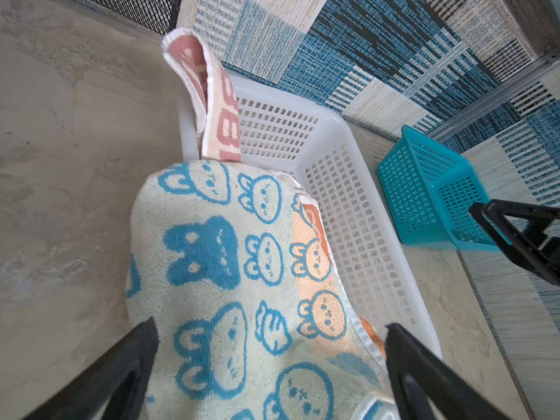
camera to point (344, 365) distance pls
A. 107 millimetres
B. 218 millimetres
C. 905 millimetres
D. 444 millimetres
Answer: B
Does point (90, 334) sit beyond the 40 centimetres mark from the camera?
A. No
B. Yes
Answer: A
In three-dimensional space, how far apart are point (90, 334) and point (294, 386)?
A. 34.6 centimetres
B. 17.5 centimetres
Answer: B
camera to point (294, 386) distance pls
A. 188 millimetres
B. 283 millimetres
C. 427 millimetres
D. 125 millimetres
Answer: A
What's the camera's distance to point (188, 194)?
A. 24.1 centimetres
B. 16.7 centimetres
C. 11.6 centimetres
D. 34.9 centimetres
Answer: B
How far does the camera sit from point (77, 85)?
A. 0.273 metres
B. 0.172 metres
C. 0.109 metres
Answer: A
